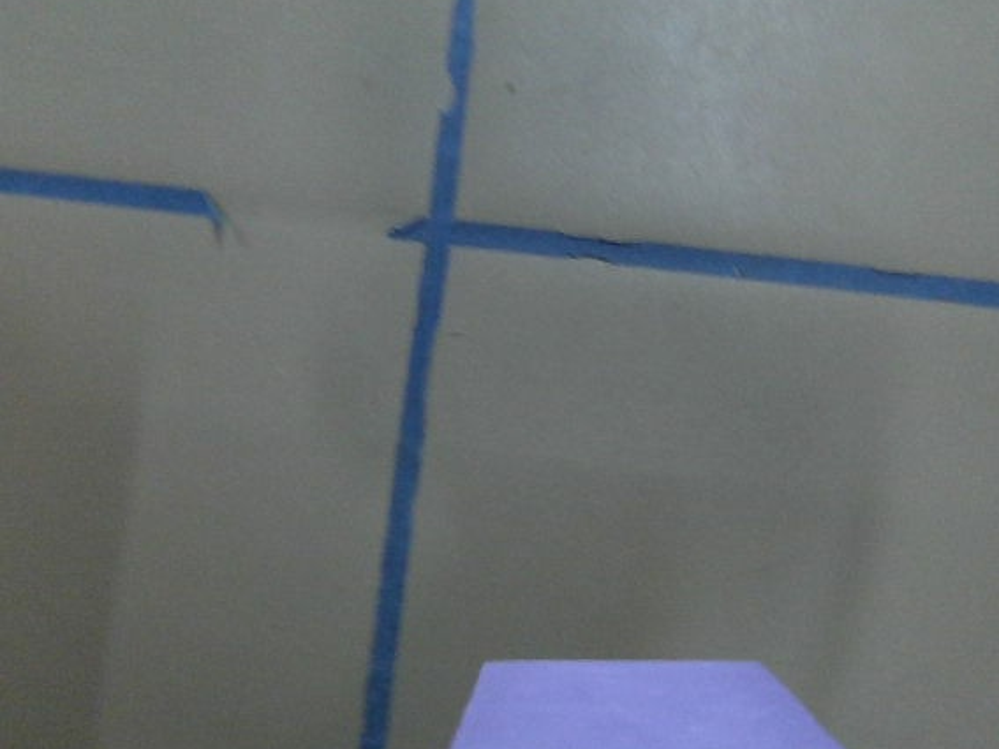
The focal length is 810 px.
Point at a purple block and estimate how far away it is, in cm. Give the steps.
Pixel: (561, 741)
Endpoints: (453, 742), (836, 742)
Apparent span = 836 - 453 = 383 px
Physical span: about 6.1 cm
Depth = focal length * physical span / apparent span = 810 * 6.1 / 383 = 12.9 cm
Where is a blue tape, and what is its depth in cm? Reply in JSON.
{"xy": [476, 235], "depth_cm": 30.7}
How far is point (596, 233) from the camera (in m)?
0.306
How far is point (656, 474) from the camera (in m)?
0.299
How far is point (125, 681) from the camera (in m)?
0.298
